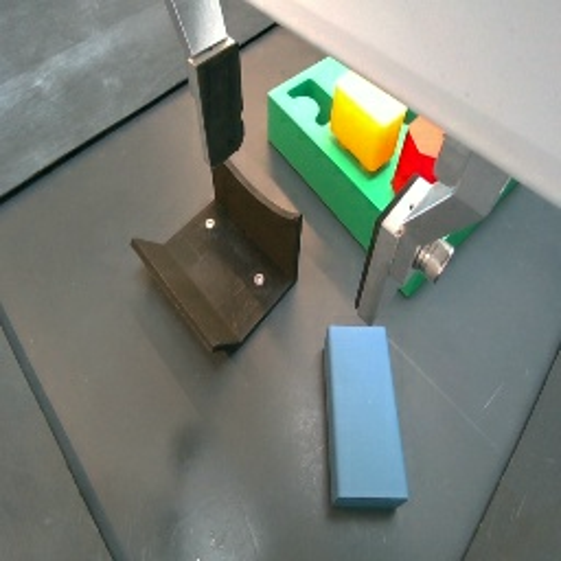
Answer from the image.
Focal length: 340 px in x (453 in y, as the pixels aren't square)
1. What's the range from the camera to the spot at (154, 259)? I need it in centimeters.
31.5 centimeters
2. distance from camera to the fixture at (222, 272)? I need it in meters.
0.339 meters
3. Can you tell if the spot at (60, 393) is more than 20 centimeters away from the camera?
yes
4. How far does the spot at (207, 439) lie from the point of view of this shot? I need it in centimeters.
27.7 centimeters
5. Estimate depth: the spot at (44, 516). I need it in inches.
8.9 inches
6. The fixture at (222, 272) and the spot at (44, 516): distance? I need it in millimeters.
196 millimeters
